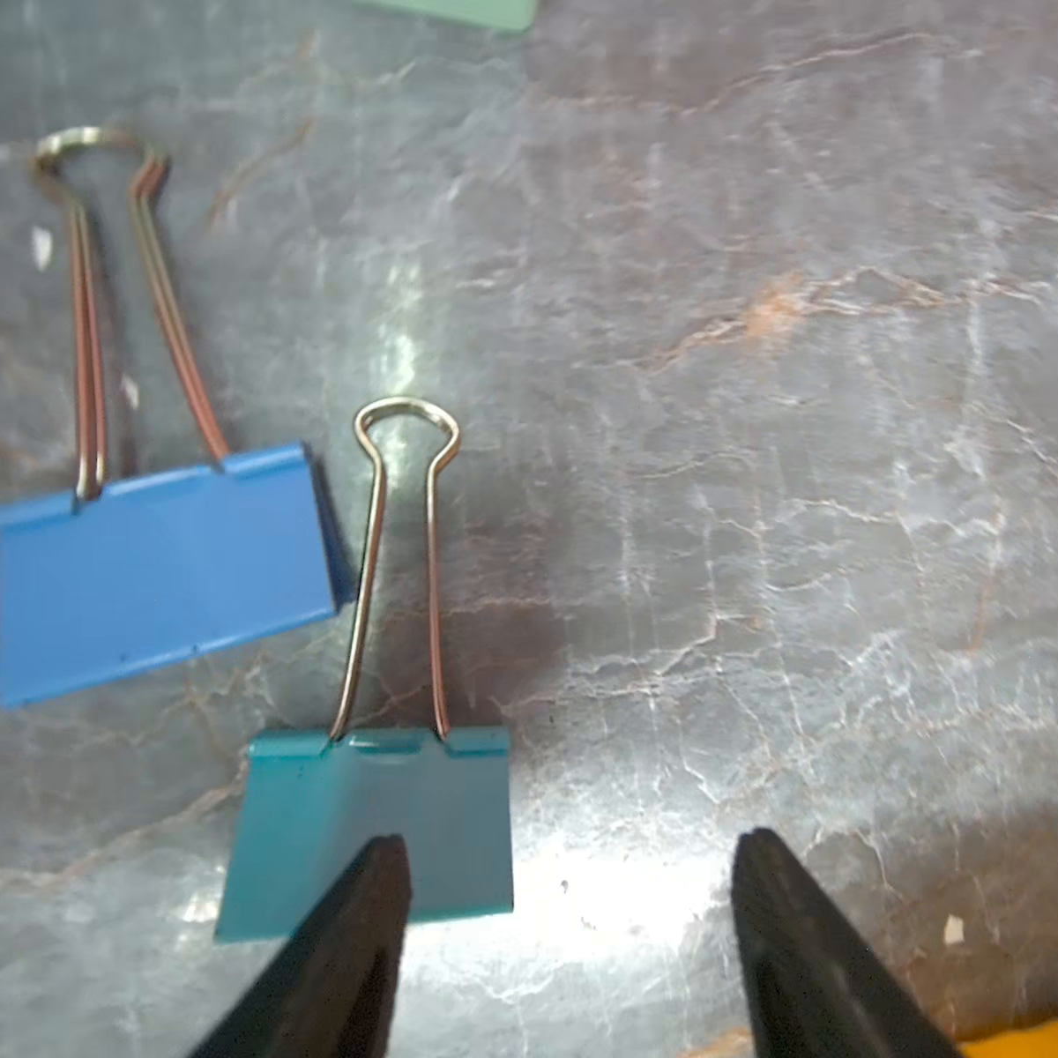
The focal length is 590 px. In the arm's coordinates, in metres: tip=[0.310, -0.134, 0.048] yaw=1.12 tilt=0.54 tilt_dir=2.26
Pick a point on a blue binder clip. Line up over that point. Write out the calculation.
Blue binder clip: pixel (151, 570)
Spot straight below the gripper: (529, 765)
Offset right in the image ≈ -0.069 m
Offset up in the image ≈ 0.043 m
Image right, in the arm's axes = (cos(yaw), sin(yaw)) = (cos(1.12), sin(1.12)) = (0.436, 0.900)
Image up, in the arm's axes = (-sin(yaw), cos(yaw)) = (-0.900, 0.436)
Move = offset right × image right + offset up × image up = -0.069 × (0.436, 0.900) + 0.043 × (-0.900, 0.436) = (-0.069, -0.043) m
New position = tip + move = (0.310, -0.134) + (-0.069, -0.043) = (0.241, -0.177) m
Distance to move = √((-0.069)² + (-0.043)²) = 0.081 m
Already lined up (within 0.02 m)? 0.081 ≥ 0.02, so no
